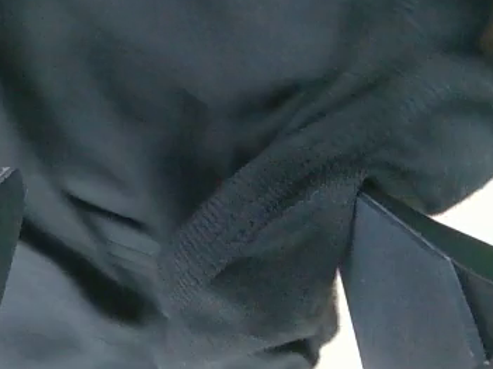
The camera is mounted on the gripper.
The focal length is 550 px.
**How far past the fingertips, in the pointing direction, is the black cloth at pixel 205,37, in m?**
0.026

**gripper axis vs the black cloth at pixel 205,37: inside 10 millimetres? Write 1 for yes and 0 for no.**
0

